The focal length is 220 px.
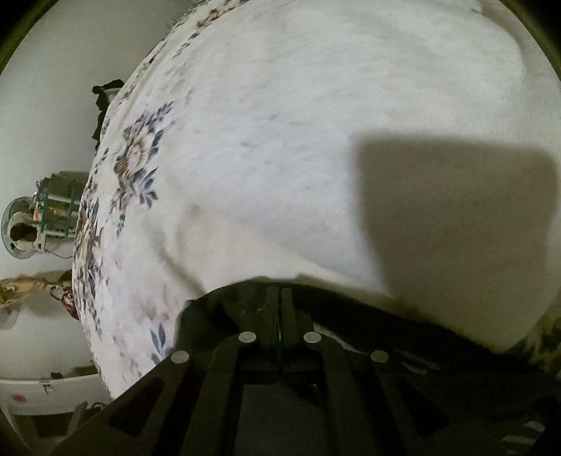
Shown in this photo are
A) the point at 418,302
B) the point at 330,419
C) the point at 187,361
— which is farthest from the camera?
the point at 418,302

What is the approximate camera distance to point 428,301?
3.50 inches

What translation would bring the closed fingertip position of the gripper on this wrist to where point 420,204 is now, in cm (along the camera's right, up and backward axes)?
(7.4, 5.5, 3.4)

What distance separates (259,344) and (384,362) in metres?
0.05

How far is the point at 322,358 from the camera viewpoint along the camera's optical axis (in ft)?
0.22

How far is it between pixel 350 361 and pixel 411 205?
83 mm

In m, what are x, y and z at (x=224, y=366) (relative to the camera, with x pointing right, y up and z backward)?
(-0.018, -0.043, -0.063)

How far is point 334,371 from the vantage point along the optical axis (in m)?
0.06

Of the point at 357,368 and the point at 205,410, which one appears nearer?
the point at 205,410

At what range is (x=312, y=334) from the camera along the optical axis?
0.264 feet

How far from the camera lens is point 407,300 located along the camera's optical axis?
95mm

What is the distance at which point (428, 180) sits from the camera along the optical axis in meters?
0.09

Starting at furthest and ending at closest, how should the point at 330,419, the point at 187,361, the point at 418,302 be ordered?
the point at 418,302, the point at 187,361, the point at 330,419

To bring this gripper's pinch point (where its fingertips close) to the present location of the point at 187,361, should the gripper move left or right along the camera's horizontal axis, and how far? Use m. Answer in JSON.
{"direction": "left", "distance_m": 0.034}

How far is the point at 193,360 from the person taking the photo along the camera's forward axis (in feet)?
0.22

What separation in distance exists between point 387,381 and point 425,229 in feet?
0.25

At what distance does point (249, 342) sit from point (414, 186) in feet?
0.36

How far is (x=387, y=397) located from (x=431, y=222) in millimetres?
86

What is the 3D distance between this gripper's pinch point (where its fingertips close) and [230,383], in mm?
76

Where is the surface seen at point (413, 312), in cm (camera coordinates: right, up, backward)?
(7.1, -3.8, -9.3)

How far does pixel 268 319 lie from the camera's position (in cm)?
9.4

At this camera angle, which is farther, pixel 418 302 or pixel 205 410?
pixel 418 302

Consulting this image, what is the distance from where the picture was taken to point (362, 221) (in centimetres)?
11.1

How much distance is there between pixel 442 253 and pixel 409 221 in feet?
0.08

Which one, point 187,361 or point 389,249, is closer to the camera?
point 187,361

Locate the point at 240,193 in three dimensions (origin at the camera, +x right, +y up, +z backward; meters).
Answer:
(-0.027, 0.033, -0.151)
